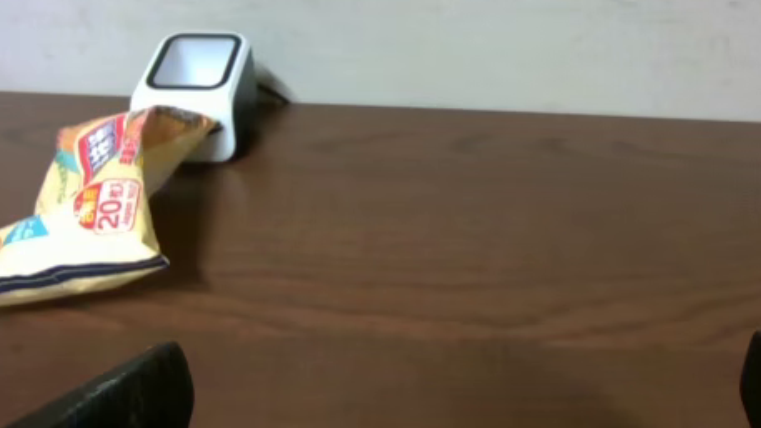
How far forward, along the gripper's axis, is the yellow snack bag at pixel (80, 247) from the tips of the jaws?
A. 11 centimetres
B. 7 centimetres
C. 32 centimetres
D. 19 centimetres
=> D. 19 centimetres
Which way must you shift to be aligned with the yellow snack bag: left or right?
A. left
B. right
=> A. left
